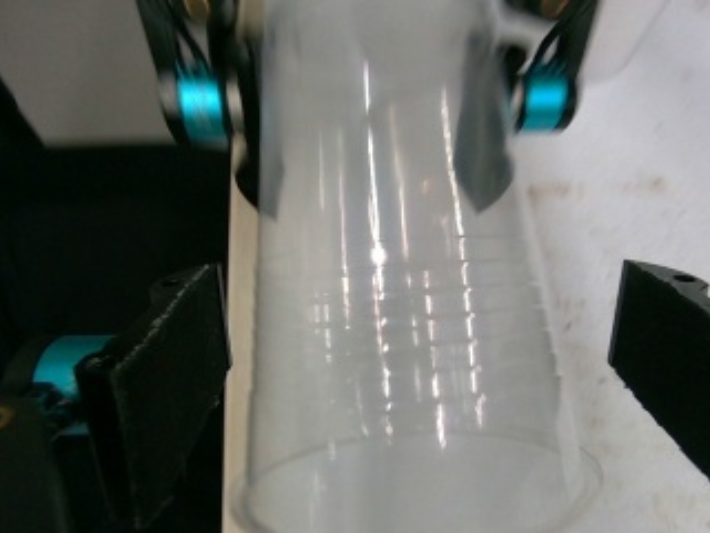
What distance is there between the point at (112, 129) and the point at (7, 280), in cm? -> 85.9 centimetres.
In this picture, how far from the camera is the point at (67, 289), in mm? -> 351 millimetres.
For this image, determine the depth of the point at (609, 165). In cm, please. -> 25.5 centimetres.
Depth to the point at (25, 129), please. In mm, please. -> 562 millimetres.
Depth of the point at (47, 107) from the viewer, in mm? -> 1114 millimetres.
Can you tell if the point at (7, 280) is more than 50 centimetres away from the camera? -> No.
